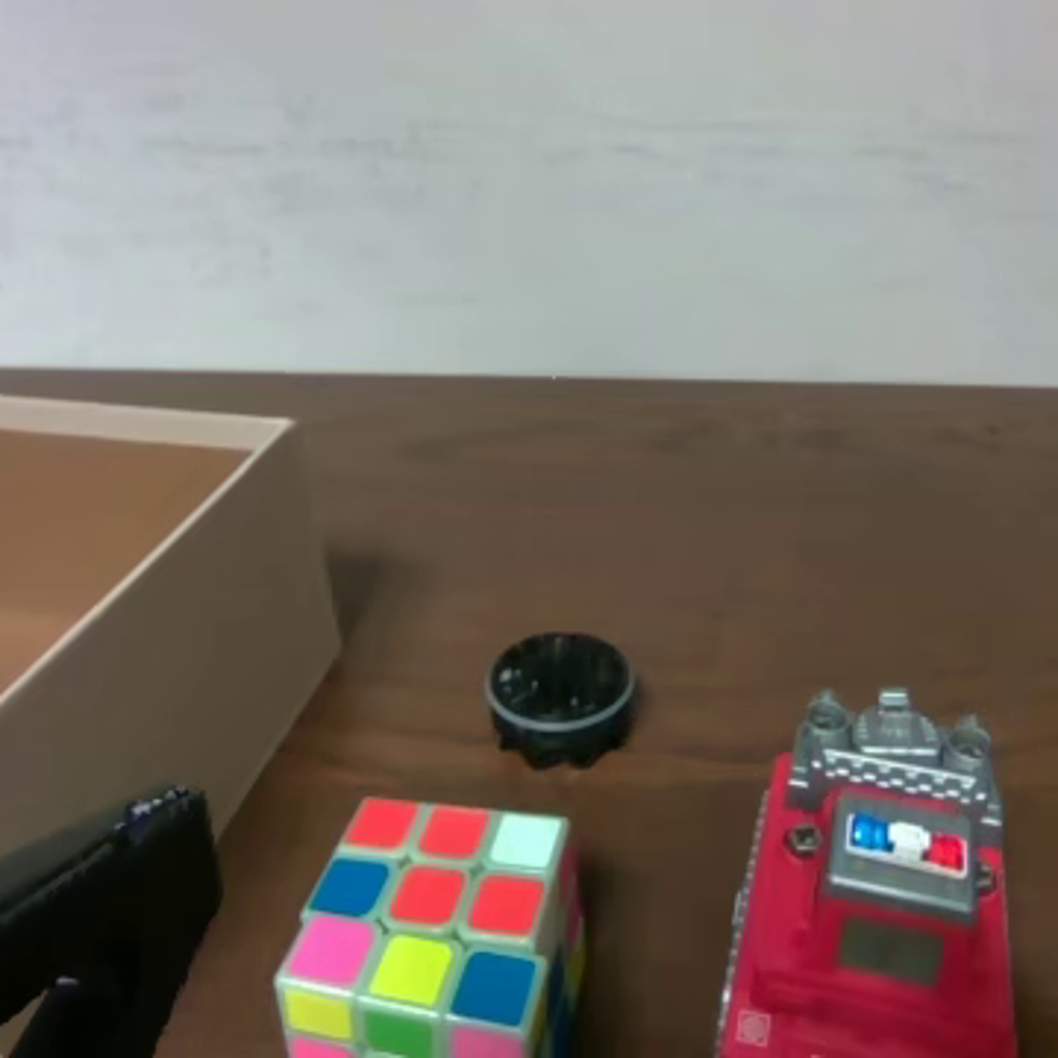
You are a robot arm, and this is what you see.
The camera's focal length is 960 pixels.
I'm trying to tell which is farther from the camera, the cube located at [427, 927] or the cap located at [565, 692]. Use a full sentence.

Comparing the cap located at [565, 692] and the cube located at [427, 927], the more distant object is the cap.

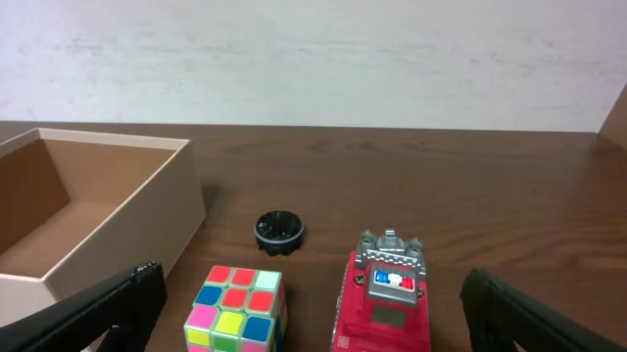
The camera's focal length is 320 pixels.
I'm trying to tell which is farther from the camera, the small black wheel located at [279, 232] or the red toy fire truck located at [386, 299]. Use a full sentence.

Comparing the red toy fire truck located at [386, 299] and the small black wheel located at [279, 232], the more distant object is the small black wheel.

